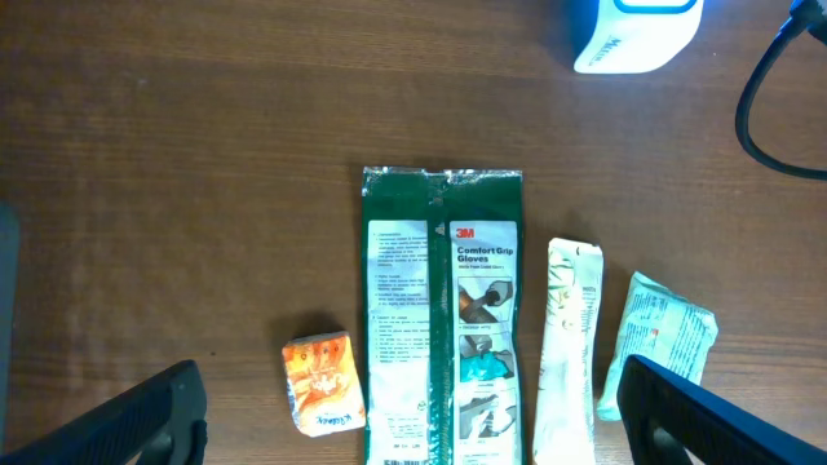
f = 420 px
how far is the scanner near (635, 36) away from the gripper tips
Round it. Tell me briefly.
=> approx 0.36 meters
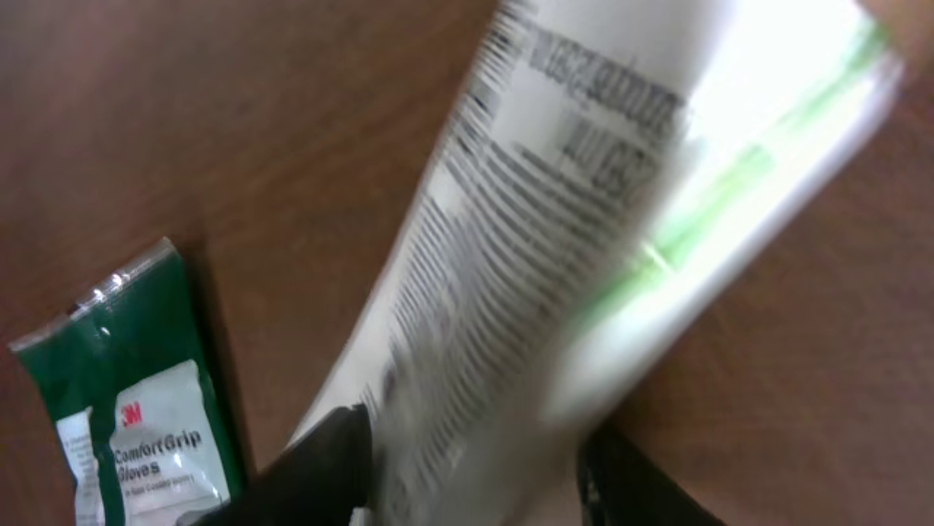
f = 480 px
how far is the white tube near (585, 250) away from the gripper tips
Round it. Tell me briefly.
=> approx 0.04 meters
